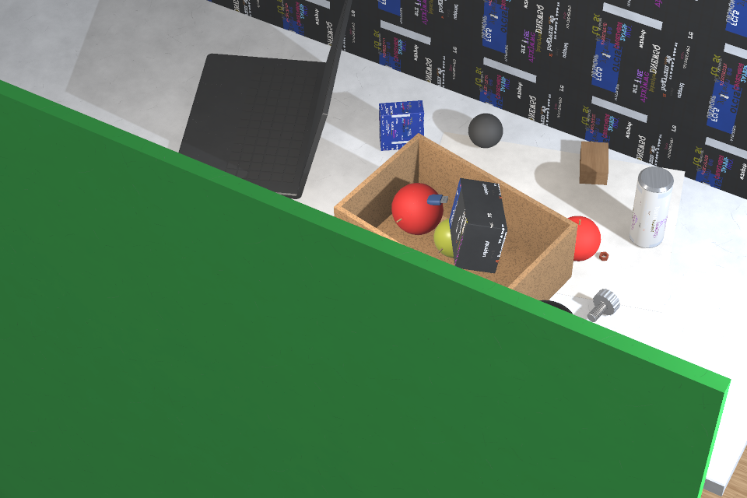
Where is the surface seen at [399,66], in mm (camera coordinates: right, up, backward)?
(52, 361, -3152)

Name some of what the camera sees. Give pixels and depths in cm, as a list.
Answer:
- bolt (604, 304): 235.1 cm
- ball (485, 131): 256.0 cm

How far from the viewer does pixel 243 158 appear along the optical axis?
8.459ft

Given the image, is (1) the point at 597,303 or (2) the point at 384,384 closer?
(2) the point at 384,384

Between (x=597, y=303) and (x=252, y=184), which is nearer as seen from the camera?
(x=252, y=184)

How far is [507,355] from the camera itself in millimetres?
1793

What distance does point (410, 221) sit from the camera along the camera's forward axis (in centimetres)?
242.7

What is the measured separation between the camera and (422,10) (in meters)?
3.01

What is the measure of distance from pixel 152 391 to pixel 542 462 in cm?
65.4

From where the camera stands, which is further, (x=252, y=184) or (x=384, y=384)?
(x=384, y=384)

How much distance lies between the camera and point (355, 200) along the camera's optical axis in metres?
2.39

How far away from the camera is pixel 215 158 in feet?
8.47

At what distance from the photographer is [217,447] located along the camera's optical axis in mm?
2320

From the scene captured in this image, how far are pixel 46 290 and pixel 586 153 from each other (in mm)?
883

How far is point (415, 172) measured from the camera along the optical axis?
2501mm

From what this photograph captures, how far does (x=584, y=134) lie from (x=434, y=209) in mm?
686

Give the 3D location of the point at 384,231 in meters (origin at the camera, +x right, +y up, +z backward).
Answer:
(0.016, 0.027, -2.483)

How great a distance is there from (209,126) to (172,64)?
0.18 meters
